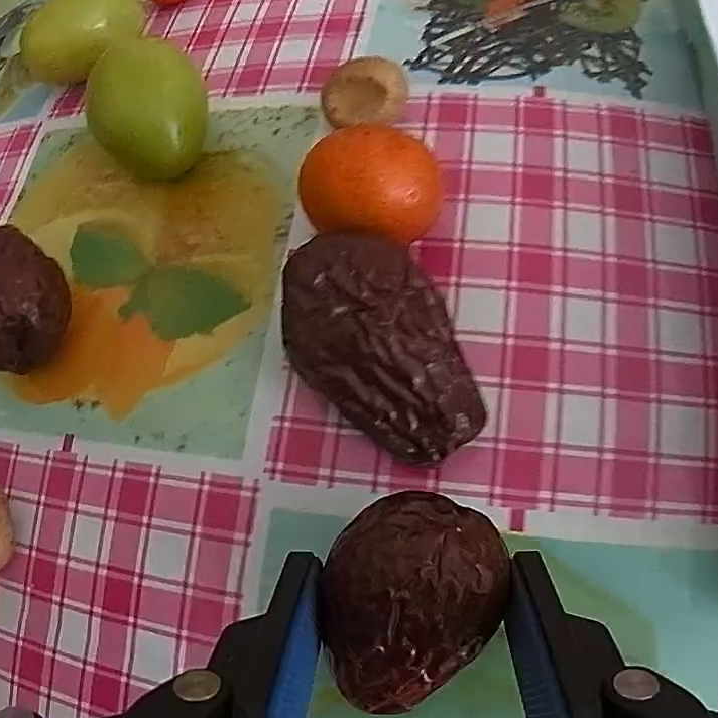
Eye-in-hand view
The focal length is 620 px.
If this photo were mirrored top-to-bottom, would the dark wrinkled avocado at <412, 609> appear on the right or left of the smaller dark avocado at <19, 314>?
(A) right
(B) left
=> A
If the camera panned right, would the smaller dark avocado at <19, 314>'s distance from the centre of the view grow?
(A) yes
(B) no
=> A
